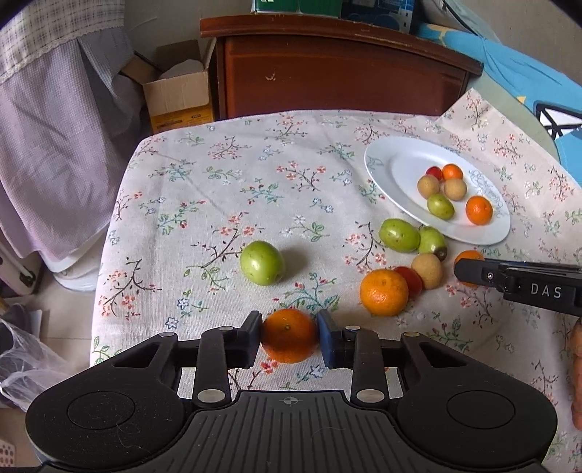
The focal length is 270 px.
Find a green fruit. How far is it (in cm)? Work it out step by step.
Pixel: (261, 263)
Edges: (245, 247), (278, 280)
Span in pixels = √((278 − 245)² + (280 − 247)²) = 47 px
Actual span ≈ 3.2 cm
Distance = focal length × actual span ÷ span in pixels = 270 × 3.2 ÷ 47 = 18.4 cm
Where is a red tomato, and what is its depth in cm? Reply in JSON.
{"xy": [410, 279], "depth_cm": 18.9}
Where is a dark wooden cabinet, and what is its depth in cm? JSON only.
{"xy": [338, 69], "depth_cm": 33.4}
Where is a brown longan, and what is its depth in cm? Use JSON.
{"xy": [427, 270], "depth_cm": 18.9}
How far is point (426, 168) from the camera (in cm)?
31.7
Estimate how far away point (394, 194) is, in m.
0.258
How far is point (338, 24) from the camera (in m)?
0.265
